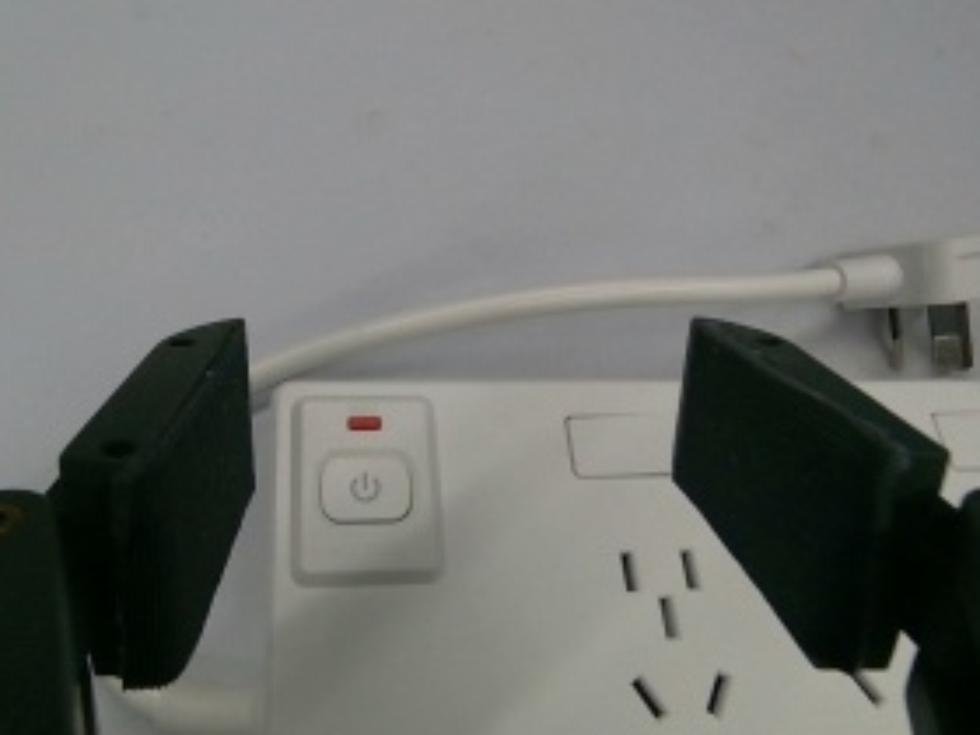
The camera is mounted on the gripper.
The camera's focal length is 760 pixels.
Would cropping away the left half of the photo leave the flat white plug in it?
yes
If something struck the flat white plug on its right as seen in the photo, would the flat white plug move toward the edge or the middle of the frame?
the middle
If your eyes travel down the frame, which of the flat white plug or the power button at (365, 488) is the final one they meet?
the power button
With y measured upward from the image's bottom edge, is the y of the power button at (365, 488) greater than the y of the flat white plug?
no
